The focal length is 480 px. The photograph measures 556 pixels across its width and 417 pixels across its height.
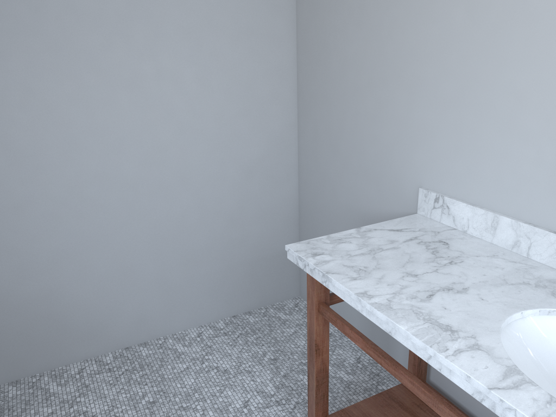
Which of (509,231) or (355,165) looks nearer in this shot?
(509,231)

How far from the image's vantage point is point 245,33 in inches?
96.4

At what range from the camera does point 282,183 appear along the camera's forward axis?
9.20ft

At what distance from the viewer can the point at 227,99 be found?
250 centimetres

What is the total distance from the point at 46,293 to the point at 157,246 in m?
0.57

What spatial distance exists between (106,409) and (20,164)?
3.82 ft

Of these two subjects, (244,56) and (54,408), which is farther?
(244,56)

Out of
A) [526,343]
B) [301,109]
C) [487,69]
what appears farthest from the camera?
[301,109]

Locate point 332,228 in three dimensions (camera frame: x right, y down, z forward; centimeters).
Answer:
(29, 11, 261)

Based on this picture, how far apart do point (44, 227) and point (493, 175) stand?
194 cm

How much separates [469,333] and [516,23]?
3.13ft

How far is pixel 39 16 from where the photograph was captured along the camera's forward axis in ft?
6.61

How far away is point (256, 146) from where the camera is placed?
8.72 feet

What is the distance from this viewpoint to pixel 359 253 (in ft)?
5.32

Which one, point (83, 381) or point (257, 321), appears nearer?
point (83, 381)

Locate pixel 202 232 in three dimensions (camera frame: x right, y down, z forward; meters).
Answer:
(-0.41, 0.13, 2.65)

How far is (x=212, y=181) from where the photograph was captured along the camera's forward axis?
8.50 ft

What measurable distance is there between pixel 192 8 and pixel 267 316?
1.74 m

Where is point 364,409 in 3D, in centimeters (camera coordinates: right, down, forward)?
(34, 80, 192)

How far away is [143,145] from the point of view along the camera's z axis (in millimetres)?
2365

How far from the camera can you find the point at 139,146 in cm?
236

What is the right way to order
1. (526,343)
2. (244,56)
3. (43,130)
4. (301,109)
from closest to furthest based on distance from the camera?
(526,343), (43,130), (244,56), (301,109)

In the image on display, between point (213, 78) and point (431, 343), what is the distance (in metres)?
1.77
